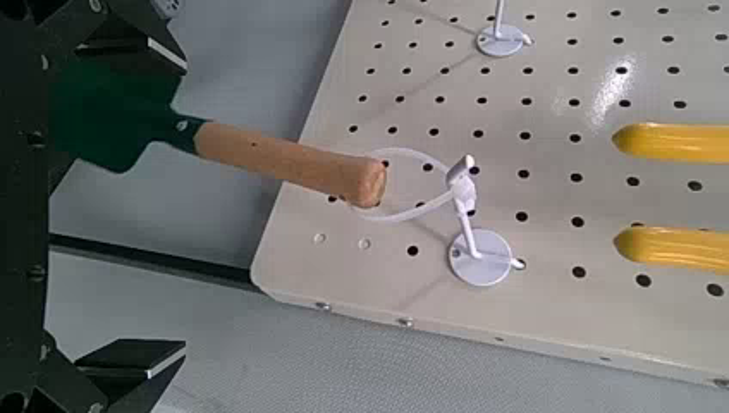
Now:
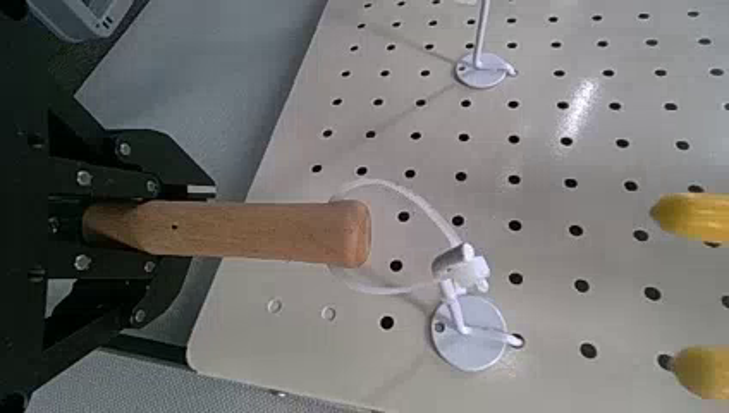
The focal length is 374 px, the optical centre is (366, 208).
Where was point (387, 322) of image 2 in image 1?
[413, 250]
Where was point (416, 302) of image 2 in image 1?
[438, 235]
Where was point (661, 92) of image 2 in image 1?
[666, 56]
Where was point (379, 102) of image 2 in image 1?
[407, 70]
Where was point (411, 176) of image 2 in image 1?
[435, 134]
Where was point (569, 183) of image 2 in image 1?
[574, 138]
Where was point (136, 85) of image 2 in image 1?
[190, 60]
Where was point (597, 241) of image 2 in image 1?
[594, 186]
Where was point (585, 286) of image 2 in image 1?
[580, 222]
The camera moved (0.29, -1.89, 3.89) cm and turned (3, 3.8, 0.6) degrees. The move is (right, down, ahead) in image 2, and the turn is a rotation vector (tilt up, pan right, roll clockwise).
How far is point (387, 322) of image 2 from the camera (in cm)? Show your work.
Match in image 1: (413, 250)
Lens distortion: small
Corrected for the turn = (413, 250) rotated by (-3, -3.8, -0.6) degrees = (389, 269)
Parallax in y = 269 − 322 = -53 px
Pixels from centre = 269 − 208 = 61 px
Depth = (focal length × move down − pixels from centre × move ahead) / parallax = (374 × (-1.89) − 61 × 3.89) / (-53) = (-706.86 − 237.29) / (-53) = -944.15 / (-53) = 17.8 cm
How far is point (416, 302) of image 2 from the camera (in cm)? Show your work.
Match in image 1: (438, 235)
Lens distortion: small
Corrected for the turn = (438, 235) rotated by (-3, -3.8, -0.6) degrees = (413, 254)
Parallax in y = 254 − 302 = -48 px
Pixels from centre = 254 − 208 = 46 px
Depth = (focal length × move down − pixels from centre × move ahead) / parallax = (374 × (-1.89) − 46 × 3.89) / (-48) = (-706.86 − 178.94) / (-48) = -885.8 / (-48) = 18.5 cm
